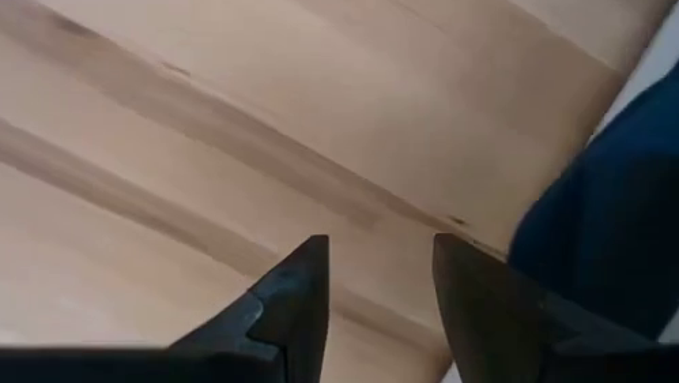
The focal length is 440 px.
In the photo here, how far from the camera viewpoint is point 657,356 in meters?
0.042

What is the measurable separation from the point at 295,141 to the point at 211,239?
5.2 cm

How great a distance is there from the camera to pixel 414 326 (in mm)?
192

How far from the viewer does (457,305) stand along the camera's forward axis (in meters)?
0.089

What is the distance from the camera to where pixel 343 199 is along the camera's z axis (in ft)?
0.589

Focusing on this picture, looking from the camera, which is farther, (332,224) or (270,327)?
(332,224)

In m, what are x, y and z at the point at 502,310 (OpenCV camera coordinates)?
(0.026, 0.019, 0.071)

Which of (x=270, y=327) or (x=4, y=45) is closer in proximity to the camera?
(x=270, y=327)

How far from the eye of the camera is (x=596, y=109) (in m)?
0.182

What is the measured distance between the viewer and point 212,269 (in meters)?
0.178

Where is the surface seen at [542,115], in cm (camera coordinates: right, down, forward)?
(8.4, -3.2, 18.0)

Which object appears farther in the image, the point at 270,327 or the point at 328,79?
the point at 328,79

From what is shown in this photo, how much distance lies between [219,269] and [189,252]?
0.53 inches

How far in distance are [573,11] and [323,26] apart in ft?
0.337

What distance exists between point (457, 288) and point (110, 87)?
0.469ft

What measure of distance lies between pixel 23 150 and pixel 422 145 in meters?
0.152

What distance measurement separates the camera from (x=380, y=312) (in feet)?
0.622

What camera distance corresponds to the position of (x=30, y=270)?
0.170 m

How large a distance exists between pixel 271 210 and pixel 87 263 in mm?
75

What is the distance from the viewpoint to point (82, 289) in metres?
0.174

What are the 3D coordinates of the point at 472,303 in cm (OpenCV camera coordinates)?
(2.5, 2.1, 8.3)
